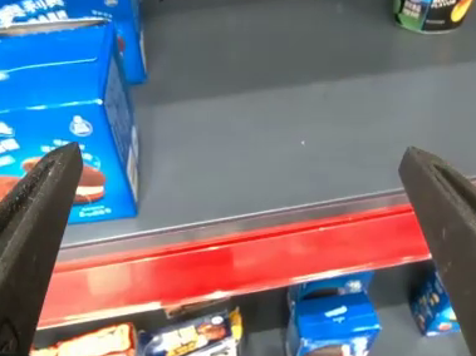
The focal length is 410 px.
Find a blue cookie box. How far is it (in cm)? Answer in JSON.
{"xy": [430, 303], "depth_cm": 54.5}
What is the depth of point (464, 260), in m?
0.09
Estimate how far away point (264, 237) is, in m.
0.25
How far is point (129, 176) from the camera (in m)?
0.23
